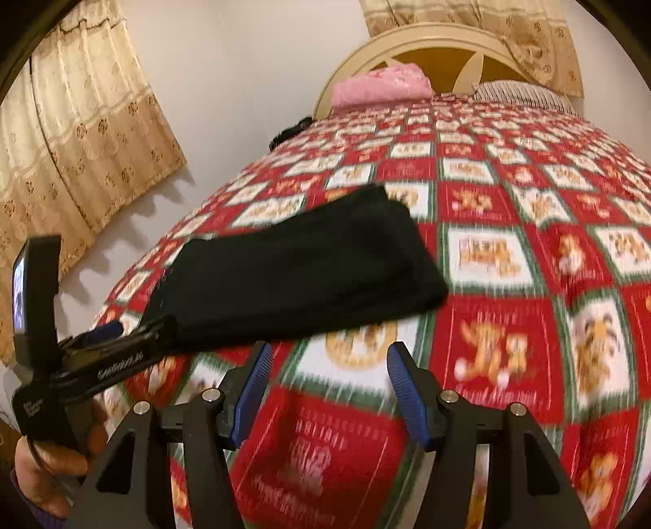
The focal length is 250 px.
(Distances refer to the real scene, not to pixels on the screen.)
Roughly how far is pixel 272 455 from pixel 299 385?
51mm

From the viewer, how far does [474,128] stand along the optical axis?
0.47m

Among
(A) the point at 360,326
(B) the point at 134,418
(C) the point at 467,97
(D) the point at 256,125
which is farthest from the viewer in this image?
(D) the point at 256,125

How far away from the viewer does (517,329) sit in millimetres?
129

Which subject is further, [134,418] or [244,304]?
[244,304]

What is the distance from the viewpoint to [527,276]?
155 mm

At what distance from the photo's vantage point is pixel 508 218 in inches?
8.22

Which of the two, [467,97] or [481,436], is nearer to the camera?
[481,436]

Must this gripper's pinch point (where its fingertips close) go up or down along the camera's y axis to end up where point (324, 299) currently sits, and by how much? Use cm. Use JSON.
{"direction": "up", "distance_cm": 2.4}

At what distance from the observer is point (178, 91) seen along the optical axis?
3.465ft

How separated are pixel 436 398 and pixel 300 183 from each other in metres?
0.44

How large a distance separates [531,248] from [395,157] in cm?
28.9

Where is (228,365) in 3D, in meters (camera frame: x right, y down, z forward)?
(-0.081, 0.069, 0.183)

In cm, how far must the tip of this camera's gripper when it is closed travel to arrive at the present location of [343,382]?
3.3

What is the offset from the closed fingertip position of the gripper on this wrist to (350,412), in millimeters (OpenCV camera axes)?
(12, 40, 1)

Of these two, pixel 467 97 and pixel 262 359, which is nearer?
pixel 262 359

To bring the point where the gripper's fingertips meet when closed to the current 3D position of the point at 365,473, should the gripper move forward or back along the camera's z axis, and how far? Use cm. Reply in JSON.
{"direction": "back", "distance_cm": 2.8}

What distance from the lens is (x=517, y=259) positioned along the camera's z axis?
6.73 inches

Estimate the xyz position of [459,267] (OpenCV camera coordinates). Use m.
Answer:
(0.108, -0.010, 0.187)

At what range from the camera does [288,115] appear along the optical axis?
1699 millimetres

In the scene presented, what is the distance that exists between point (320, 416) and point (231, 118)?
80.59 inches

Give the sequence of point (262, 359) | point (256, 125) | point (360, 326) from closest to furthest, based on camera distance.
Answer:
point (262, 359) → point (360, 326) → point (256, 125)

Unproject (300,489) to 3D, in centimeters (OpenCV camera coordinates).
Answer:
(-1.6, 11.6, 10.2)

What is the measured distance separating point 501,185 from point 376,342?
27.1cm

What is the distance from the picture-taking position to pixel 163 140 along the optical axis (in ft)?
3.38

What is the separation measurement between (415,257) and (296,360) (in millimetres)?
108

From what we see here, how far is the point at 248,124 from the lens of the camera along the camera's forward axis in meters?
1.67
